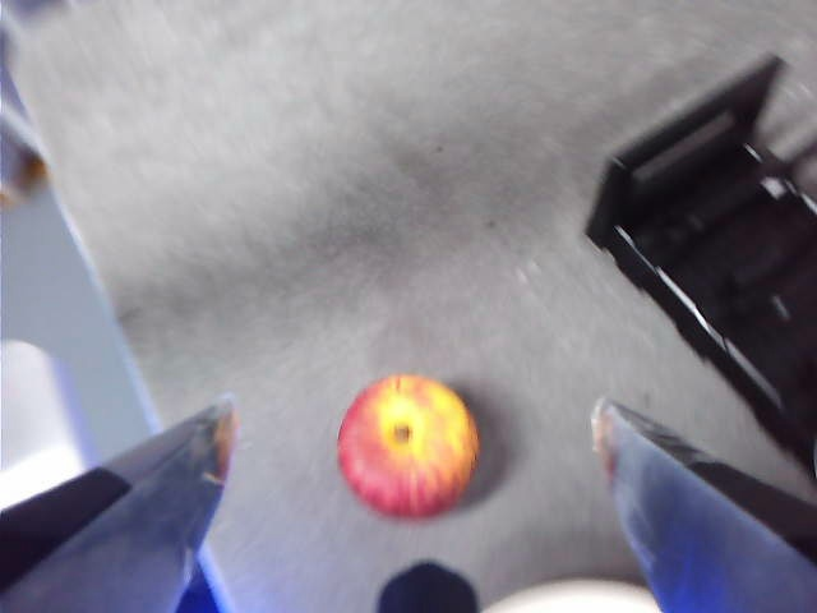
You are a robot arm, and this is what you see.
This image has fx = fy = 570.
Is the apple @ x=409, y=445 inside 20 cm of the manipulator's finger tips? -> yep
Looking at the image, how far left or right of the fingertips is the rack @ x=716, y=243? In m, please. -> 0.176 to the right
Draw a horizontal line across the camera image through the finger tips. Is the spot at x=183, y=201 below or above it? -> above
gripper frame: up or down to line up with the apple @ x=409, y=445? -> down
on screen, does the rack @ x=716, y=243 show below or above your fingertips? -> above
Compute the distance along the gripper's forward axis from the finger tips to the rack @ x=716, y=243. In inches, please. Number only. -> 8.5
